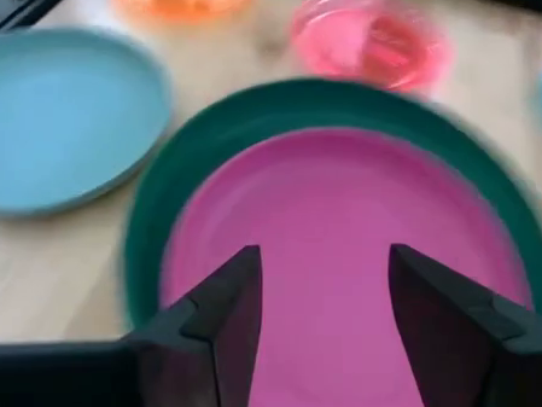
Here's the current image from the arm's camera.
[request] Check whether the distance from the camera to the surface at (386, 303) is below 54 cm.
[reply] yes
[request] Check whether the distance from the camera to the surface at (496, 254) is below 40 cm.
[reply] yes
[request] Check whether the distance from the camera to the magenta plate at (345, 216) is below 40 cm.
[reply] yes
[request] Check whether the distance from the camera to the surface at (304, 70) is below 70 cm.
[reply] yes
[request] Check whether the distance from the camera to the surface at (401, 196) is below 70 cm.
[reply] yes
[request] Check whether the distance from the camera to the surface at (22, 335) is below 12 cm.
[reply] no
